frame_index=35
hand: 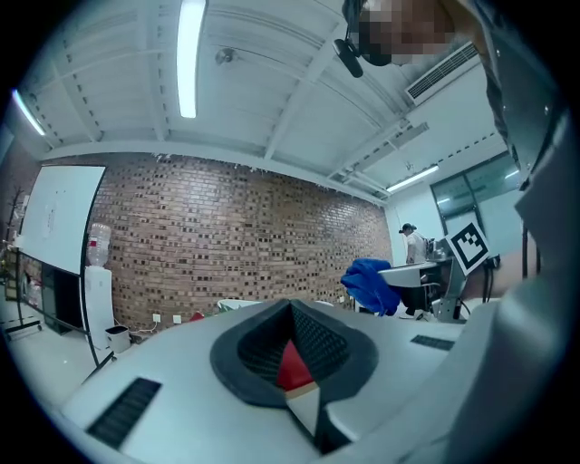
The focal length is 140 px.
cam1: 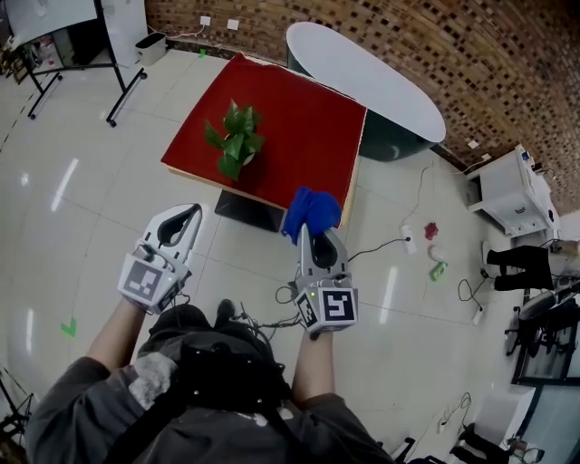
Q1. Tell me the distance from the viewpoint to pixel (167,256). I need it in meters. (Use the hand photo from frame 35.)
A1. Estimated at 1.59 meters.

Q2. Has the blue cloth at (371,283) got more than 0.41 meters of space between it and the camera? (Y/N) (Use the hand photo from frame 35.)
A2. N

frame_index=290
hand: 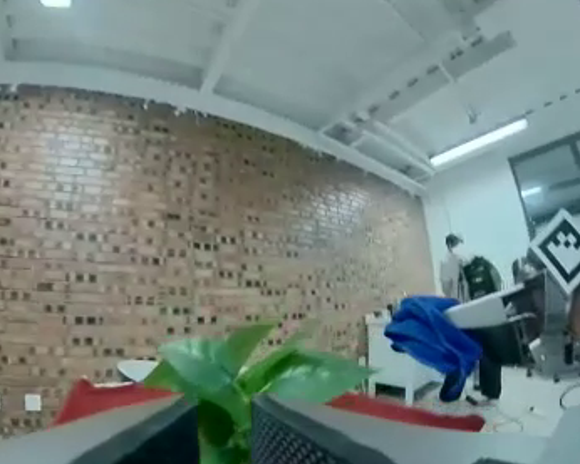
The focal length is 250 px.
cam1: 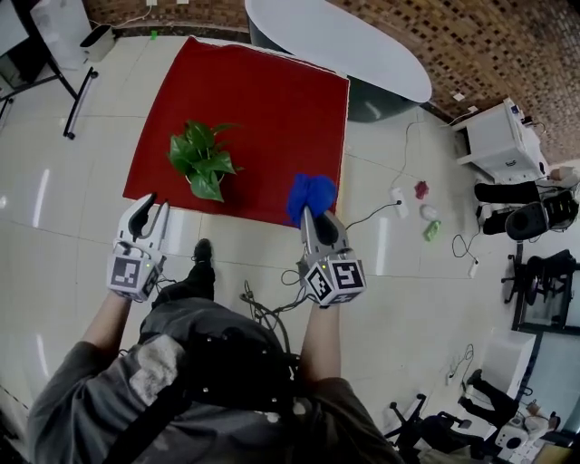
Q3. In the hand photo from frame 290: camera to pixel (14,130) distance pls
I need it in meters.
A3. Around 1.32 meters.

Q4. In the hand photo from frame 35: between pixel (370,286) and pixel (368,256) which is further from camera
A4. Pixel (368,256) lies farther out.

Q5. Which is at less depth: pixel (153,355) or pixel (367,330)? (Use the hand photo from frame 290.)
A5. Should be pixel (153,355).

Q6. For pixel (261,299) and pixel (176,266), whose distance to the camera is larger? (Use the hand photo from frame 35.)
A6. I'd go with pixel (261,299).

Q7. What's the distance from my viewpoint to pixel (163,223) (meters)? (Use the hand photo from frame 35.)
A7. 1.66 meters or so.

